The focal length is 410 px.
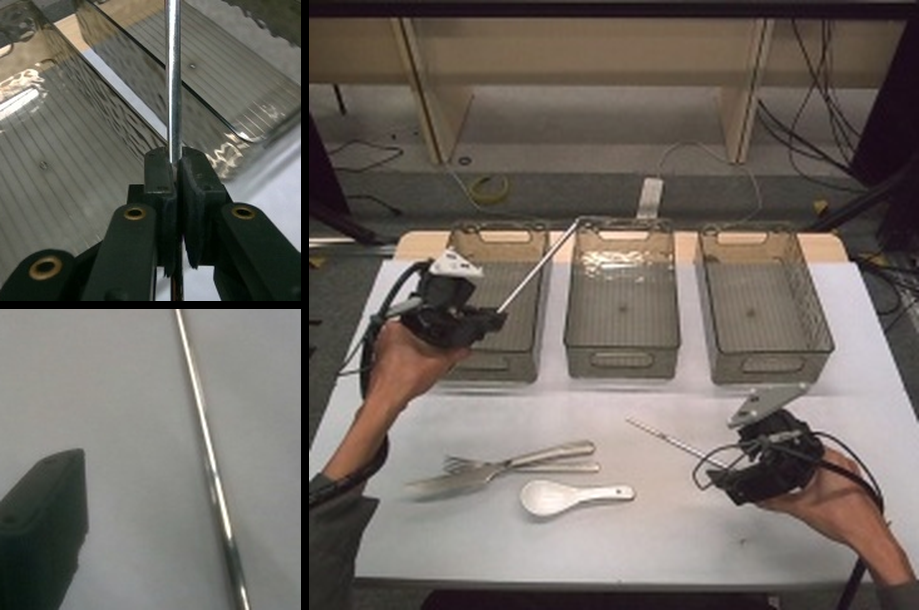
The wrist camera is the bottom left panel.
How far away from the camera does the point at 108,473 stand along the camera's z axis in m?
0.16

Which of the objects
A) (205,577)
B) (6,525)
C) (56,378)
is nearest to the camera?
(6,525)

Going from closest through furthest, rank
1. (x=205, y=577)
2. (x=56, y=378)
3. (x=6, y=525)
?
1. (x=6, y=525)
2. (x=205, y=577)
3. (x=56, y=378)

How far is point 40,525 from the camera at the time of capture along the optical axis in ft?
0.23

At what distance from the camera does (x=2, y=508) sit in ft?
0.24

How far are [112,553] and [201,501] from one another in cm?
3.8

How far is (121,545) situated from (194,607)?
34mm

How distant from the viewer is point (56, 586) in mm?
80

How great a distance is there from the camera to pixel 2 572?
0.224 ft

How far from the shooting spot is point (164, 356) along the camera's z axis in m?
0.17

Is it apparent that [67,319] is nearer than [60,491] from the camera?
No

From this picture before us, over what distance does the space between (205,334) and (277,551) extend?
94 millimetres

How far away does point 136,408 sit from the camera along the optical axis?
0.16 meters

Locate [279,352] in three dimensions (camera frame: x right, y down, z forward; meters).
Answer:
(0.055, -0.046, 0.169)

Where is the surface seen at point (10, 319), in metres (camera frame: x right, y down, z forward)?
(-0.060, -0.060, 0.175)

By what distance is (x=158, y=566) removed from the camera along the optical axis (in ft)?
0.48

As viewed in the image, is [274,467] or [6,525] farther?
[274,467]

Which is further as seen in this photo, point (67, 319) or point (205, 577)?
point (67, 319)

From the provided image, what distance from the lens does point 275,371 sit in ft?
0.55

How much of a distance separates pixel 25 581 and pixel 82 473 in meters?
0.03

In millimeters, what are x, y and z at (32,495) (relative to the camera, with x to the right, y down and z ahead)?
(-22, 7, 78)
